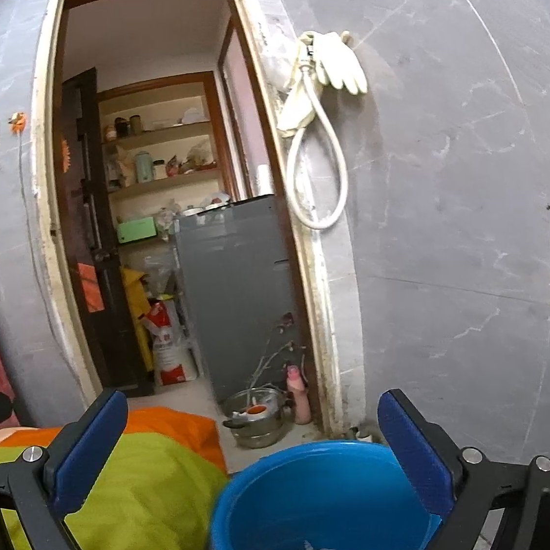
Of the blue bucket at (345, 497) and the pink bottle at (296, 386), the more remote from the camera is the pink bottle.
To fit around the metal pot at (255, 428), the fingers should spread 205 millimetres.
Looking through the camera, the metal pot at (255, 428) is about 983 millimetres away.
